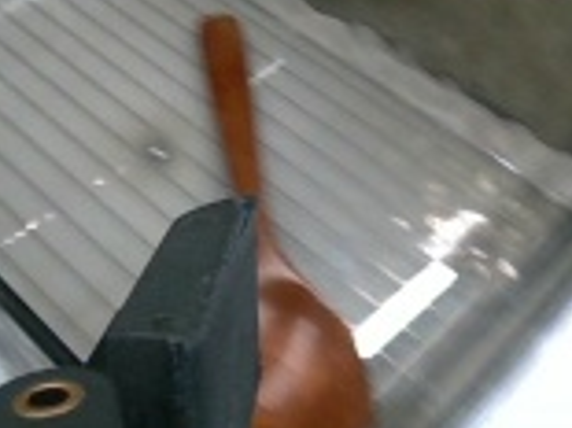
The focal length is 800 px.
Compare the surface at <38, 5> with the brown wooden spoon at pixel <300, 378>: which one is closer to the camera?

The brown wooden spoon at pixel <300, 378> is closer.

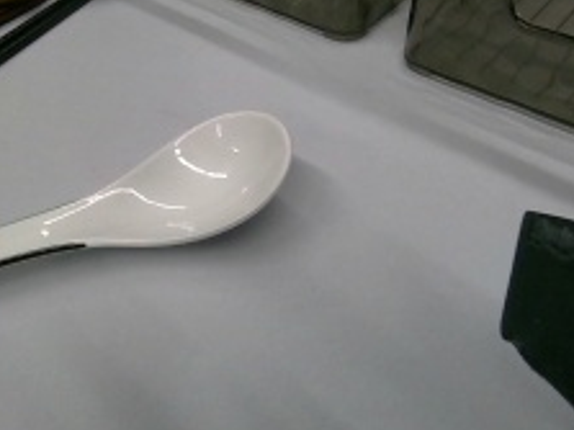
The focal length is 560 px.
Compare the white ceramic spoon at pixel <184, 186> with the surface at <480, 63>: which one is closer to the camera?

The white ceramic spoon at pixel <184, 186> is closer.

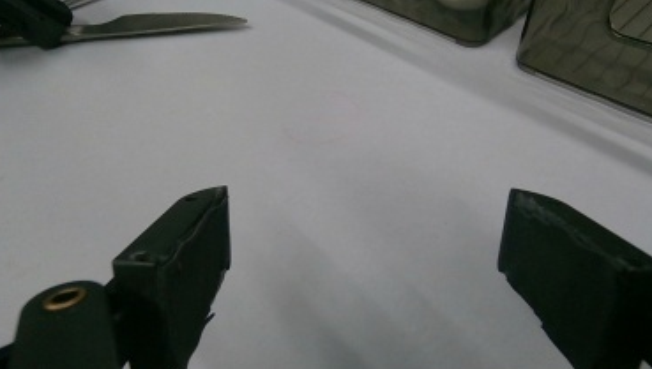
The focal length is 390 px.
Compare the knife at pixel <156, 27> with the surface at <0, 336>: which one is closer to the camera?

The surface at <0, 336> is closer.

